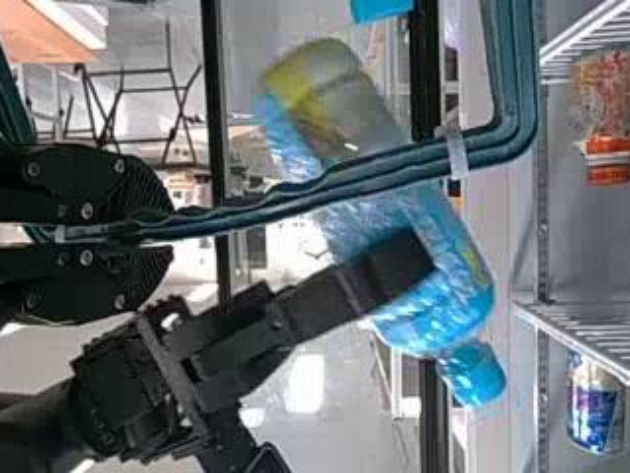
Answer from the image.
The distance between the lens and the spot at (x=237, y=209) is 13.5 centimeters.
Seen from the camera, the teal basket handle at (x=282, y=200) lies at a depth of 13.2 centimeters.
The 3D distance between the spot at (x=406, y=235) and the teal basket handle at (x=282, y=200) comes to 8.0 centimeters.
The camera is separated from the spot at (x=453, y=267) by 19.6 centimeters.
